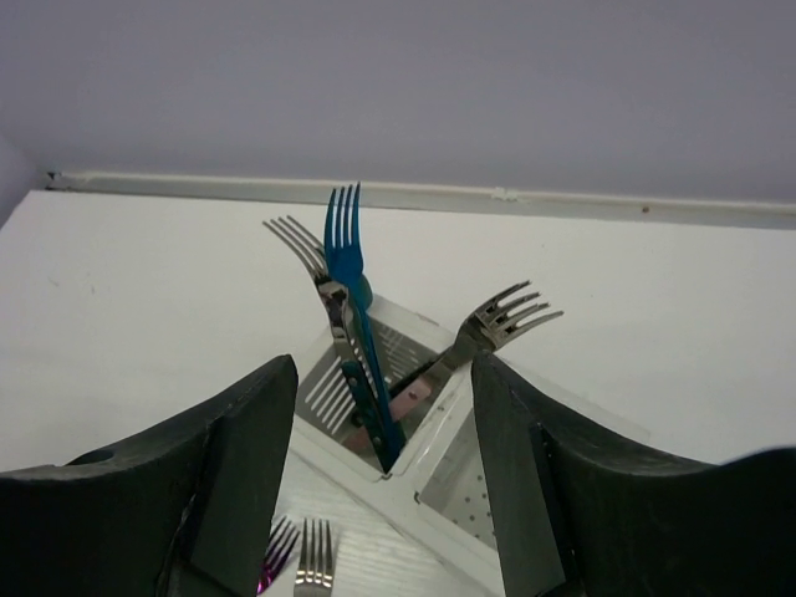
My fingers vs the blue fork at (341, 235): how far apart, left to right in centimeters? Digits only. Use signs: + is right.
-2.7
The silver fork at (316, 560) closer than 10 cm to the fingertips? True or false?
False.
What's the along-axis gap between the gripper tips and the blue fork at (341, 235) in centimeters? Digits only.
12.4
